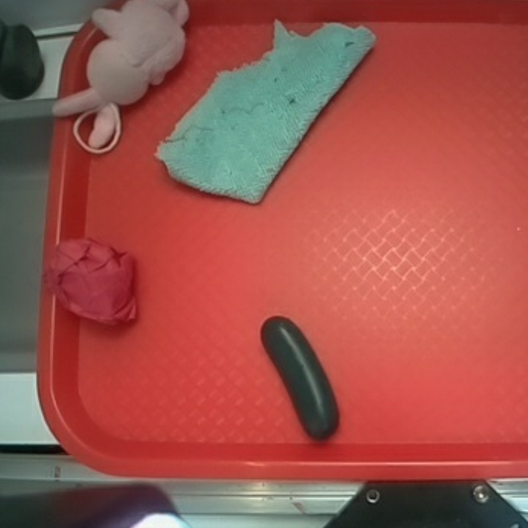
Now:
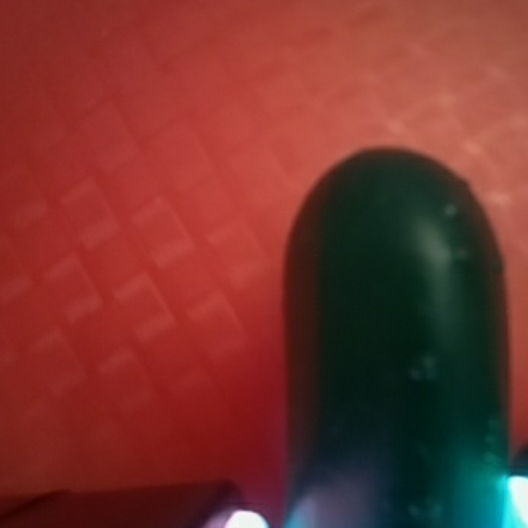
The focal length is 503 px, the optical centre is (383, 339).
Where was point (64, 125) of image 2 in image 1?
[195, 346]
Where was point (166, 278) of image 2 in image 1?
[233, 378]
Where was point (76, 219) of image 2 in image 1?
[205, 370]
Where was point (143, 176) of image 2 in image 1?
[220, 354]
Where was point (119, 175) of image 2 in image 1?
[213, 355]
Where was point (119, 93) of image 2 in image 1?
[207, 335]
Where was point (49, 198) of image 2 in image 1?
[196, 366]
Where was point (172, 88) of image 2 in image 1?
[221, 330]
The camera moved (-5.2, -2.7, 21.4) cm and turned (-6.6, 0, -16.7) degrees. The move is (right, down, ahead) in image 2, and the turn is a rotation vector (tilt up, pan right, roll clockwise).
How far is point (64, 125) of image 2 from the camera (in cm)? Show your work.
Same point in image 1: (195, 346)
Lens distortion: too large to triangulate
Estimated depth: about 7.4 cm
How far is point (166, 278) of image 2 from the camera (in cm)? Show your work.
Same point in image 1: (233, 378)
Lens distortion: small
Without the rotation = (233, 378) rotated by (6.6, 0, 16.7) degrees = (236, 276)
Parallax in x = 236 - 166 = 70 px
Pixels from centre = 236 - 383 = -147 px
Depth = (focal length * move right - pixels from centre * move ahead) / parallax = (503 * (-5.2) - (-147) * 21.4) / 70 = (-2615.6 - (-3145.8)) / 70 = 530.2 / 70 = 7.6 cm
